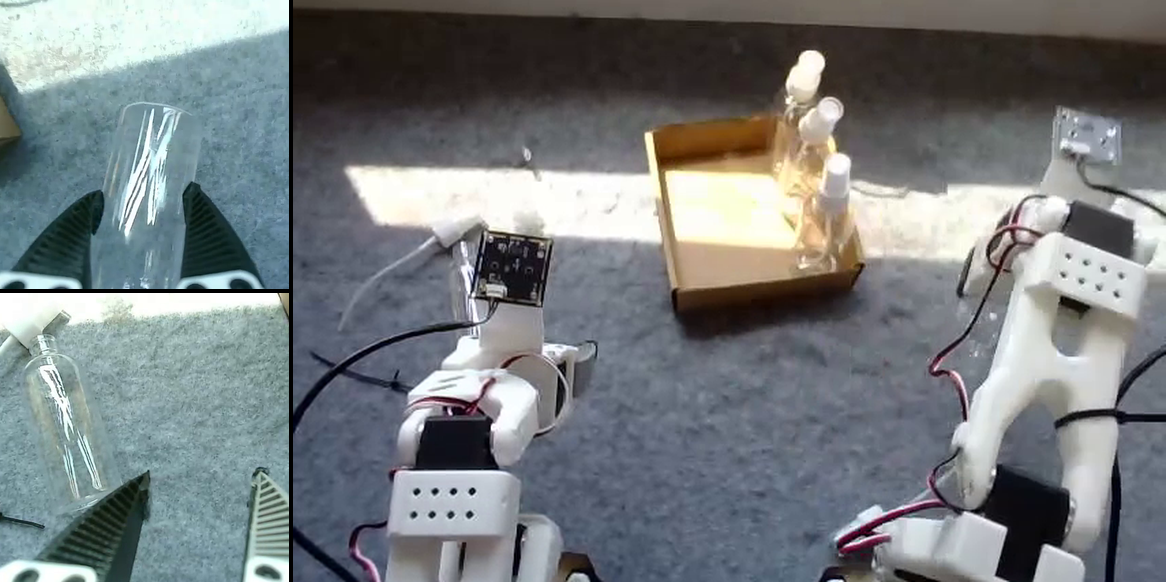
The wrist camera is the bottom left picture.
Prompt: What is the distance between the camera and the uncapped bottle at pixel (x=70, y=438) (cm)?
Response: 20.2 centimetres.

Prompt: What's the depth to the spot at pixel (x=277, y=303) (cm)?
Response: 19.4 centimetres.

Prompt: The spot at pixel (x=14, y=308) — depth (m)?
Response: 0.233 metres.

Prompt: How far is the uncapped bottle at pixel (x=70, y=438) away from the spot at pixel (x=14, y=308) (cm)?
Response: 11.6 centimetres.

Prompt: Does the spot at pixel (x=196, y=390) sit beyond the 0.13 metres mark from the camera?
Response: Yep.

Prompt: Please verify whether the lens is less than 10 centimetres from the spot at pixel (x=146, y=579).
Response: Nope.

